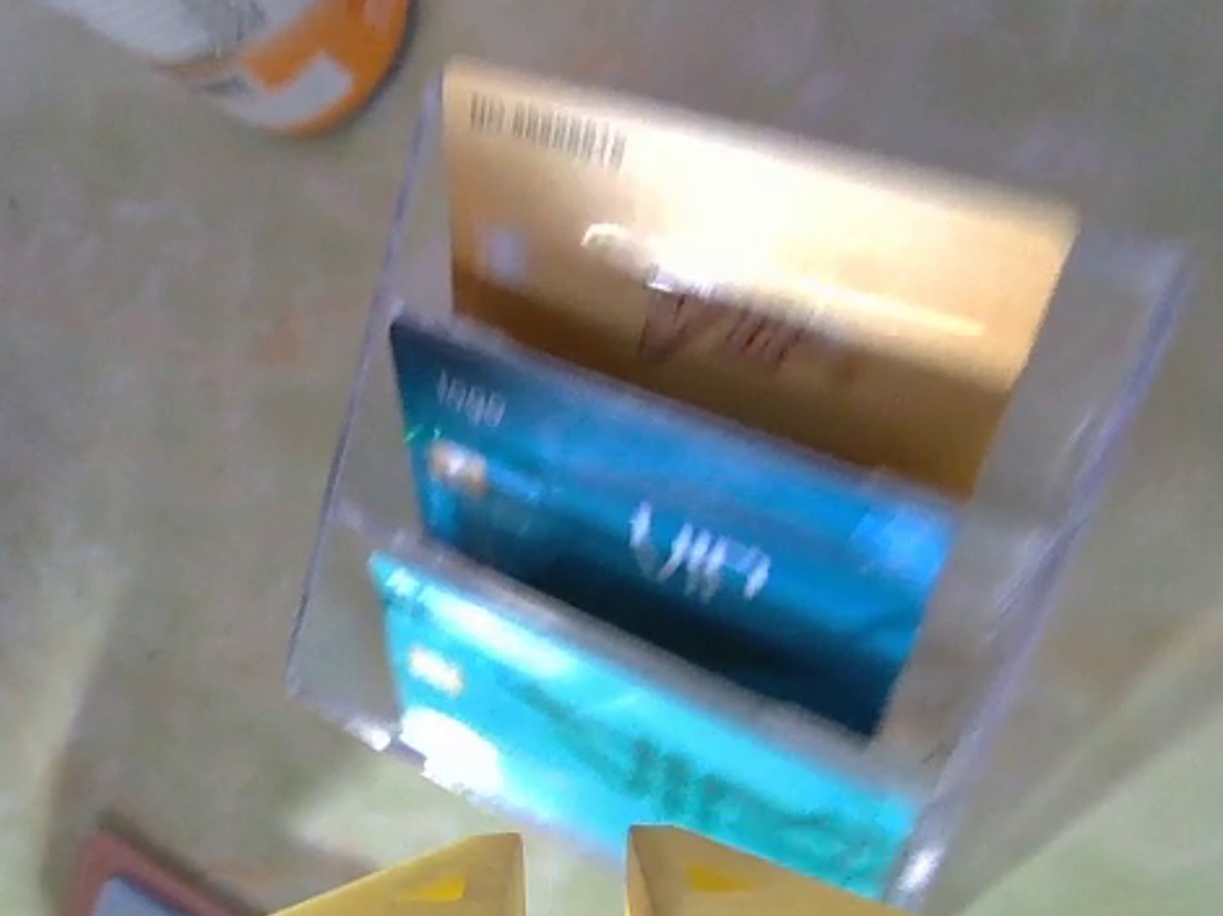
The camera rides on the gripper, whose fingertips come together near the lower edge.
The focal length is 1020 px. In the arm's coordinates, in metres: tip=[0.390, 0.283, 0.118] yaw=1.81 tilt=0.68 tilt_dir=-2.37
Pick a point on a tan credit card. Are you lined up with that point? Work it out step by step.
Tan credit card: at (841, 300)
Going straight down, the gripper lands at: (731, 783)
Error right in the picture ≈ 0.022 m
Error up in the picture ≈ 0.062 m
Picture right, in the arm's axes = (cos(yaw), sin(yaw)) = (cos(1.81), sin(1.81)) = (-0.237, 0.972)
Picture up, in the arm's axes = (-sin(yaw), cos(yaw)) = (-0.972, -0.237)
Move = error right × picture right + error up × picture up = 0.022 × (-0.237, 0.972) + 0.062 × (-0.972, -0.237) = (-0.065, 0.007) m
New position = tip + move = (0.390, 0.283) + (-0.065, 0.007) = (0.325, 0.290) m
Distance to move = √((-0.065)² + 0.007²) = 0.065 m
Lined up (within 0.02 m)? 0.065 ≥ 0.02, so no
